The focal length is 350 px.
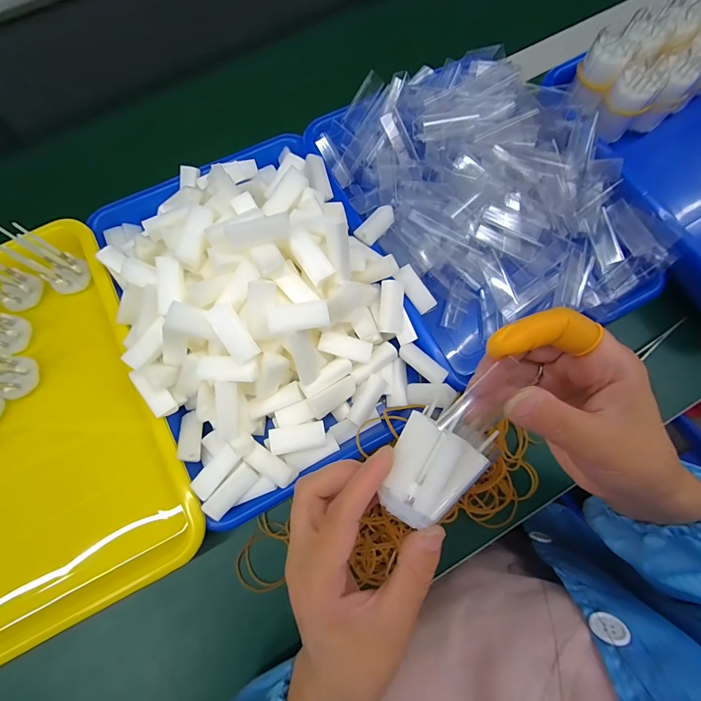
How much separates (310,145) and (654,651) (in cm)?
47.9

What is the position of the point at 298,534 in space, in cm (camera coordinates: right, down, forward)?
(-2.9, 10.2, 19.3)

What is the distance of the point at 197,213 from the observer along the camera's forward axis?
0.906 ft

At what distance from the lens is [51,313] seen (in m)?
0.358

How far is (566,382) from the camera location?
0.201 m

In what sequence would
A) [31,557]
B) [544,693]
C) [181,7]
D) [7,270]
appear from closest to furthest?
[544,693] → [7,270] → [31,557] → [181,7]

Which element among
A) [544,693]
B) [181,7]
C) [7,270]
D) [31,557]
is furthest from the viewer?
[181,7]

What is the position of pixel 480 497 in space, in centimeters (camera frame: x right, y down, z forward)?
(11.6, 13.1, 31.1)

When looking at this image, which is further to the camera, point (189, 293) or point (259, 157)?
point (259, 157)

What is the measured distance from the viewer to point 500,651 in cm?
21.8

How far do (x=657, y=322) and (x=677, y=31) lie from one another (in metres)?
0.284

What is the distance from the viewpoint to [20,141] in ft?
3.471

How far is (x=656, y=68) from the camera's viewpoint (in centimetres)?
32.1

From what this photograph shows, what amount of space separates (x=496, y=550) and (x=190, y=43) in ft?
6.467

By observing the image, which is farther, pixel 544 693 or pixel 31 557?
pixel 31 557

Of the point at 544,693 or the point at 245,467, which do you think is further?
the point at 245,467

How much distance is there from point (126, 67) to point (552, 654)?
6.352 ft

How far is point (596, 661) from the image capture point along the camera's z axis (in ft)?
0.651

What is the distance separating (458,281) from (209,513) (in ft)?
0.989

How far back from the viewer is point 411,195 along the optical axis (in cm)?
36.5

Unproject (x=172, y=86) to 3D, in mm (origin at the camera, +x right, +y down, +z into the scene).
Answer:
(-737, -1092, 1447)

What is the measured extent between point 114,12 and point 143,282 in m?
1.632

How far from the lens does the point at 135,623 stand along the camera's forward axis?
30.4cm
